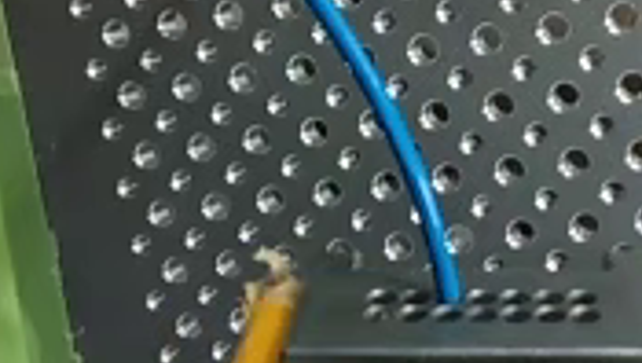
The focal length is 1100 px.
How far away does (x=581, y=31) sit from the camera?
308mm

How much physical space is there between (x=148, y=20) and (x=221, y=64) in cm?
2.7

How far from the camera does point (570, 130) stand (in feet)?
1.039

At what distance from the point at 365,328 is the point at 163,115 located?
0.259m

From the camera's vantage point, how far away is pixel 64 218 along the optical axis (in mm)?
388

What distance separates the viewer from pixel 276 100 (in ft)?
1.152

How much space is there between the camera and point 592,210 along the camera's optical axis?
0.320 metres

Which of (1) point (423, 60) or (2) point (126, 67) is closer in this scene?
(1) point (423, 60)

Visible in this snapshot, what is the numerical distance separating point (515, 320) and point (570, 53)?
0.209 m

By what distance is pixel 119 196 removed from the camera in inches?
14.88

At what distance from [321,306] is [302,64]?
23.2 centimetres

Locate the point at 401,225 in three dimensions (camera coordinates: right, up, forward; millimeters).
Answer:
(25, -14, 344)

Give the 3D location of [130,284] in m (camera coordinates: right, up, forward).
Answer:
(-0.064, -0.035, 0.386)

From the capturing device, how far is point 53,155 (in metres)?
0.383

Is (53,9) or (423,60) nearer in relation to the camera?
(423,60)

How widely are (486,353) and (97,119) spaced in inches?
11.06

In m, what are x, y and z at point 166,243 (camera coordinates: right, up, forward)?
(-0.050, -0.021, 0.376)

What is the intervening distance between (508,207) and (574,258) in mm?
25

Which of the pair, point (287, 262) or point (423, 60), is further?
point (287, 262)

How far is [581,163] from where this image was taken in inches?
12.72

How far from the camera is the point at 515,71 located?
31.9cm
